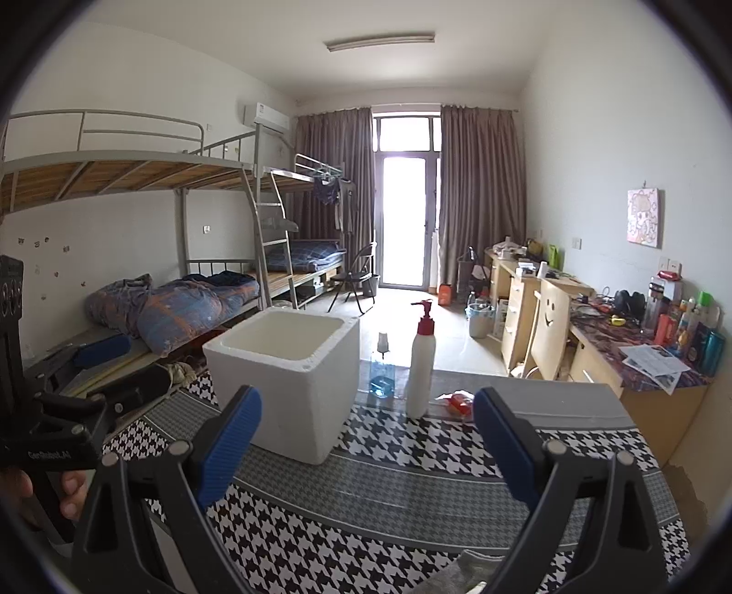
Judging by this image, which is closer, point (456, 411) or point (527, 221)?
point (456, 411)

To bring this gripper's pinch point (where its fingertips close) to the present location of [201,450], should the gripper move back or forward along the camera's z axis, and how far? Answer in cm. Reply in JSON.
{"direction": "back", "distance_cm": 6.1}

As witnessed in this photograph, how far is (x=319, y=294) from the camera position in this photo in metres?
3.484

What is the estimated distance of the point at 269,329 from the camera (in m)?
0.464

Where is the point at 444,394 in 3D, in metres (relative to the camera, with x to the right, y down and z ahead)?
(0.151, 0.161, 0.513)

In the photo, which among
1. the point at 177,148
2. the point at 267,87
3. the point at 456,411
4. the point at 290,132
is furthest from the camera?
the point at 290,132

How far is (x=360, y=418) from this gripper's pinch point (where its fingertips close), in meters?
0.351

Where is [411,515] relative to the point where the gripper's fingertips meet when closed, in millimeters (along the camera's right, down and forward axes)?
(53, 209, 138)

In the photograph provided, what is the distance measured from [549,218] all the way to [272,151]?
3.669m

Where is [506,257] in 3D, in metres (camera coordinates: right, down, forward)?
(1.400, -0.538, 2.531)

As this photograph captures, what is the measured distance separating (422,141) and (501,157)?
1.146 metres

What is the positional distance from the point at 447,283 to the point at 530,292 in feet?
7.021

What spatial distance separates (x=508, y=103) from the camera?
9.061 ft

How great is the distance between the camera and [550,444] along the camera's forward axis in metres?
0.066

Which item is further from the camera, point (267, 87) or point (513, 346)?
point (267, 87)

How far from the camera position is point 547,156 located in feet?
7.199

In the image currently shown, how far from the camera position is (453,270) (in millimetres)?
3653

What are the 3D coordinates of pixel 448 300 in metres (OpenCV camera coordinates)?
(1.039, -0.129, 3.453)

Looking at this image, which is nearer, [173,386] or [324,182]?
[173,386]

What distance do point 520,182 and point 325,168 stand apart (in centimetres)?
257.8

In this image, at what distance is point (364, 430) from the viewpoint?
42.2 centimetres

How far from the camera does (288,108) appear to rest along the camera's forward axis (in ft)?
11.203

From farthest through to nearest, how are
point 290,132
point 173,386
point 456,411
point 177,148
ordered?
point 290,132, point 177,148, point 173,386, point 456,411

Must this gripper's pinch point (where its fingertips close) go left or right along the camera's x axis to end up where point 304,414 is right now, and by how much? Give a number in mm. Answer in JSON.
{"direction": "left", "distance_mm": 75}

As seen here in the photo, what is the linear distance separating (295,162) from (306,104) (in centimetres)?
215.2

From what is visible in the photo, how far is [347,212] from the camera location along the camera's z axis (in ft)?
12.104

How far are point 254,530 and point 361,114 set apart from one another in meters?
4.434
